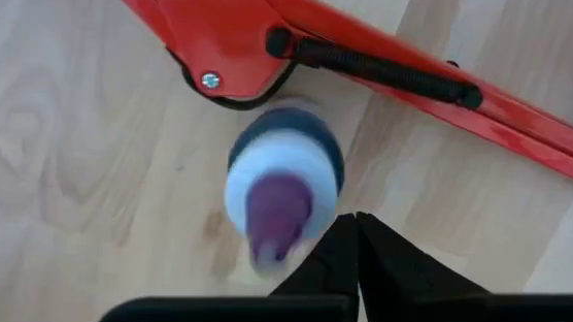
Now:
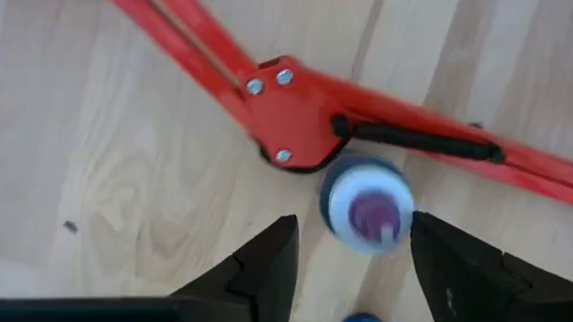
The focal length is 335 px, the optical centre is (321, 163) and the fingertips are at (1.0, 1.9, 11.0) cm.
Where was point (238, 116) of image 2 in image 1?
[152, 24]
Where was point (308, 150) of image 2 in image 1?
[242, 75]
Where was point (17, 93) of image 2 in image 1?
out of view
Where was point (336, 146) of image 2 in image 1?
[279, 73]
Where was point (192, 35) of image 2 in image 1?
out of view
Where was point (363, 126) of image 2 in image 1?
[309, 47]
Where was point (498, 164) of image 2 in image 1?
[471, 110]
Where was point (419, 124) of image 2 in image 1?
[381, 51]
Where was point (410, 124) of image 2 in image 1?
[370, 50]
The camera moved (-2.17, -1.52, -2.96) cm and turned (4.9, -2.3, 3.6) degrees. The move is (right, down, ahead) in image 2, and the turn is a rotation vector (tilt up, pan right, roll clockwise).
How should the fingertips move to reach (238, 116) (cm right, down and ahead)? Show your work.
Same point in image 1: (152, 24)
Lens distortion: small
Without the rotation = (152, 24) rotated by (-4.9, 2.3, -3.6) degrees = (166, 69)
Shift in x = 166 - 238 = -72 px
Pixels from centre = 166 - 321 = -155 px
Depth = (focal length * move right - pixels from centre * move ahead) / shift = (335 * (-2.17) - (-155) * (-2.96)) / (-72) = (-726.95 - 458.8) / (-72) = -1185.75 / (-72) = 16.5 cm
Right of the camera = (x - centre x) * depth / focal length = (238 - 321) * 16.5 / 335 = -4.1 cm
Down from the camera = (y - centre y) * depth / focal length = (116 - 163) * 16.5 / 335 = -2.3 cm
Offset = (right, down, depth) - fingertips = (-4.1, -2.3, 16.5) - (1.0, 1.9, 11.0) = (-5.1, -4.2, 5.5) cm
Between the fingers? no
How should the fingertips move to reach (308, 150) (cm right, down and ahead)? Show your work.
Same point in image 1: (242, 75)
Lens distortion: small
Without the rotation = (242, 75) rotated by (-4.9, 2.3, -3.6) degrees = (253, 110)
Shift in x = 253 - 308 = -55 px
Pixels from centre = 253 - 321 = -68 px
Depth = (focal length * move right - pixels from centre * move ahead) / shift = (335 * (-2.17) - (-68) * (-2.96)) / (-55) = (-726.95 - 201.28) / (-55) = -928.23 / (-55) = 16.9 cm
Right of the camera = (x - centre x) * depth / focal length = (308 - 321) * 16.9 / 335 = -0.7 cm
Down from the camera = (y - centre y) * depth / focal length = (150 - 163) * 16.9 / 335 = -0.7 cm
Offset = (right, down, depth) - fingertips = (-0.7, -0.7, 16.9) - (1.0, 1.9, 11.0) = (-1.7, -2.6, 5.9) cm
Between the fingers? no
